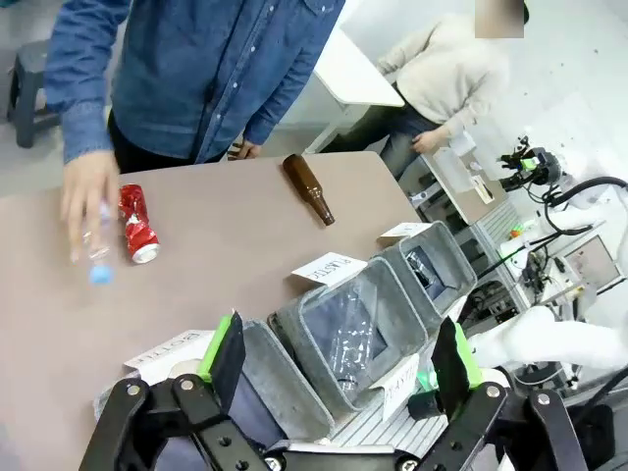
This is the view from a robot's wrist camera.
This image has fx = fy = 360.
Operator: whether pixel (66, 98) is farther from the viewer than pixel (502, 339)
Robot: no
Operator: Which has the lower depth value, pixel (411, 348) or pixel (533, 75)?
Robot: pixel (411, 348)
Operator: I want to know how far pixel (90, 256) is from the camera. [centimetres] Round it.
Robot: 50 cm
